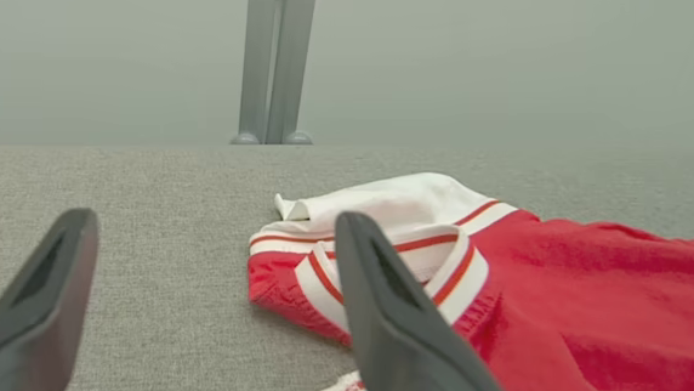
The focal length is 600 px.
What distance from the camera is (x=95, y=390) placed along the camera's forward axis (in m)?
0.215

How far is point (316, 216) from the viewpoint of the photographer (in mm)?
306

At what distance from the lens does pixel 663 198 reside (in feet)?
1.515

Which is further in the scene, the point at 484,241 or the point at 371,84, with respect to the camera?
the point at 371,84

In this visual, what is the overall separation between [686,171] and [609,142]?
428 millimetres

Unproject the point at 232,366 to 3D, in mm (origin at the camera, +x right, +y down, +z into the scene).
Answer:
(-47, 71, 241)

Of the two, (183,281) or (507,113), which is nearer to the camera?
(183,281)

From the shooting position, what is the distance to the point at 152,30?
64.8 centimetres

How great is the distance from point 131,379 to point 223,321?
0.051 meters

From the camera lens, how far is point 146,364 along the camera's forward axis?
0.231 m

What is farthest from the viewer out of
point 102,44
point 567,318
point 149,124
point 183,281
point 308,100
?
point 308,100

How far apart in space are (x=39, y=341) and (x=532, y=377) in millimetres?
177

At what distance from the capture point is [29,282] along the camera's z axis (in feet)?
0.261

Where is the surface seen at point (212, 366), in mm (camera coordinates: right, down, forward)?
(-54, 71, 239)

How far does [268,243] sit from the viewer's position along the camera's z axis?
0.301 m

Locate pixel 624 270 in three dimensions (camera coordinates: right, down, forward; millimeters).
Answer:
(137, 38, 341)

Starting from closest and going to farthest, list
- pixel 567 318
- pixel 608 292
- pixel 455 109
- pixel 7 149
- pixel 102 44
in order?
pixel 567 318 → pixel 608 292 → pixel 7 149 → pixel 102 44 → pixel 455 109

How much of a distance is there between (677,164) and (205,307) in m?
0.418

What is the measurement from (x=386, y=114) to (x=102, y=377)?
0.621 meters

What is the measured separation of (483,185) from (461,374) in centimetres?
36.5

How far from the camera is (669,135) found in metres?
0.954

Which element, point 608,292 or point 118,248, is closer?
point 118,248

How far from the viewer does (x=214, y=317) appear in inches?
10.30
